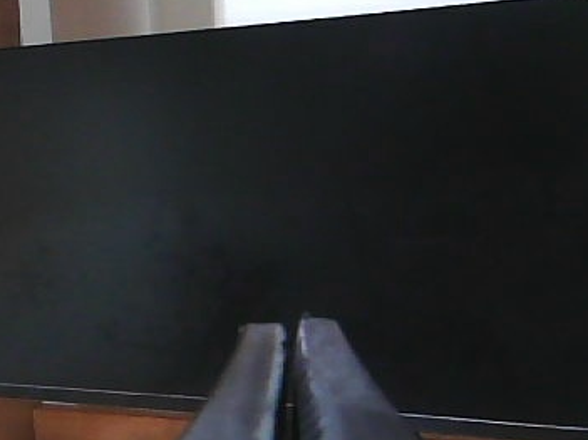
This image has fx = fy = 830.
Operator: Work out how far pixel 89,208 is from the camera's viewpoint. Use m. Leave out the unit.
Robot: 0.714
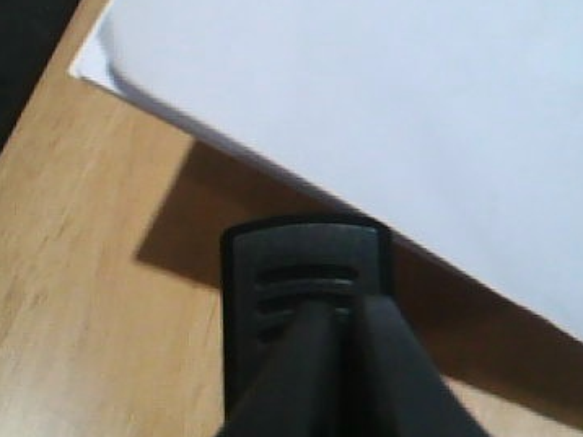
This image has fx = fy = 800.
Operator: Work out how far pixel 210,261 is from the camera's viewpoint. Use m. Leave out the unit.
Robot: 0.237
